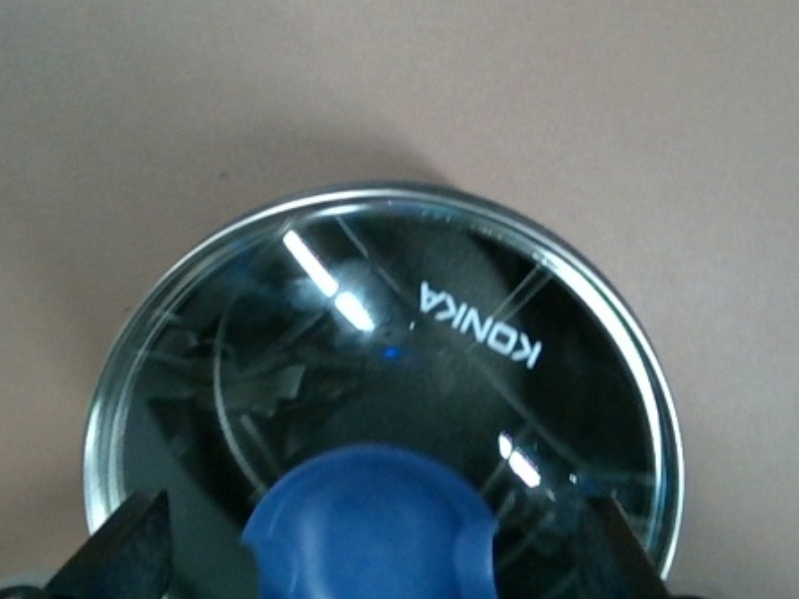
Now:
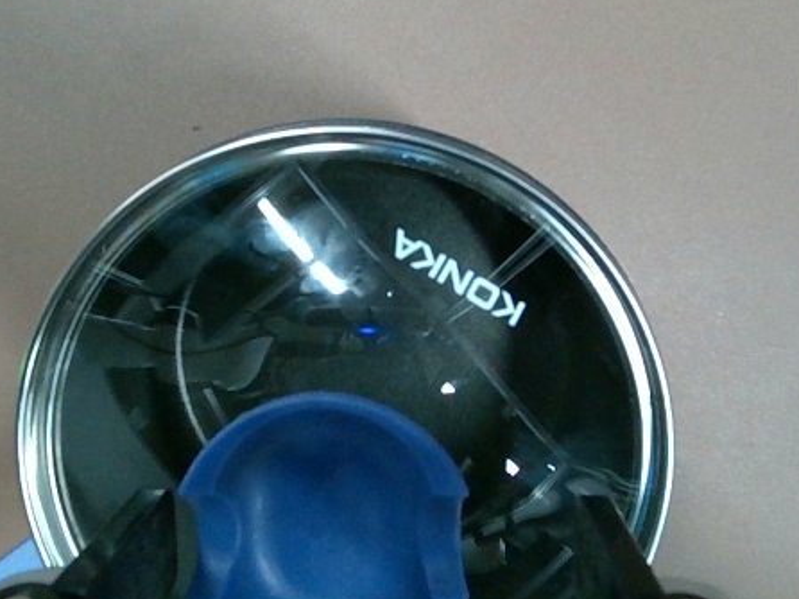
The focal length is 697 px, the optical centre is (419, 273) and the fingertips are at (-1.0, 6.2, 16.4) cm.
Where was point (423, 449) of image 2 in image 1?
[456, 490]
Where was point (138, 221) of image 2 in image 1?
[184, 281]
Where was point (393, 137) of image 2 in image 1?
[412, 197]
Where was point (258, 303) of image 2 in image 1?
[290, 336]
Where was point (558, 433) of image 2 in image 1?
[575, 444]
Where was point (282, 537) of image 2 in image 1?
[333, 573]
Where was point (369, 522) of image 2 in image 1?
[410, 557]
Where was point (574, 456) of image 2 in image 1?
[591, 465]
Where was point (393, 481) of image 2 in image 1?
[430, 519]
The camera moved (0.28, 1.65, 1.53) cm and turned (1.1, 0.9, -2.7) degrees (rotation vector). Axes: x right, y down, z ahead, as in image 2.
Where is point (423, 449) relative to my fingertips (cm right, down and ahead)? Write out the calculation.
In image 1: (456, 490)
Lens distortion: small
Without the rotation = (456, 490) rotated by (-1.1, -0.9, 2.7) degrees = (435, 506)
Parallax in y = 506 − 449 = 57 px
Pixels from centre = 506 − 273 = 233 px
Depth = (focal length × move down − pixels from centre × move ahead) / parallax = (697 × 1.65 − 233 × 1.53) / 57 = (1150.05 − 356.49) / 57 = 793.56 / 57 = 13.9 cm
Right of the camera = (x − centre x) × depth / focal length = (423 − 419) × 13.9 / 697 = 0.1 cm
Down from the camera = (y − centre y) × depth / focal length = (449 − 273) × 13.9 / 697 = 3.5 cm
Offset = (right, down, depth) − fingertips = (0.1, 3.5, 13.9) − (-1.0, 6.2, 16.4) = (1.1, -2.7, -2.5) cm
Between the fingers? no
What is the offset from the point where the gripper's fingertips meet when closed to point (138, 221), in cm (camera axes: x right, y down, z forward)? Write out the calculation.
In image 1: (184, 281)
Lens distortion: small
Without the rotation = (184, 281) rotated by (-1.1, -0.9, 2.7) degrees = (171, 283)
Parallax in y = 283 − 221 = 62 px
Pixels from centre = 283 − 273 = 10 px
Depth = (focal length × move down − pixels from centre × move ahead) / parallax = (697 × 1.65 − 10 × 1.53) / 62 = (1150.05 − 15.3) / 62 = 1134.75 / 62 = 18.3 cm
Right of the camera = (x − centre x) × depth / focal length = (138 − 419) × 18.3 / 697 = -7.4 cm
Down from the camera = (y − centre y) × depth / focal length = (221 − 273) × 18.3 / 697 = -1.4 cm
Offset = (right, down, depth) − fingertips = (-7.4, -1.4, 18.3) − (-1.0, 6.2, 16.4) = (-6.4, -7.6, 1.9) cm
Between the fingers? no
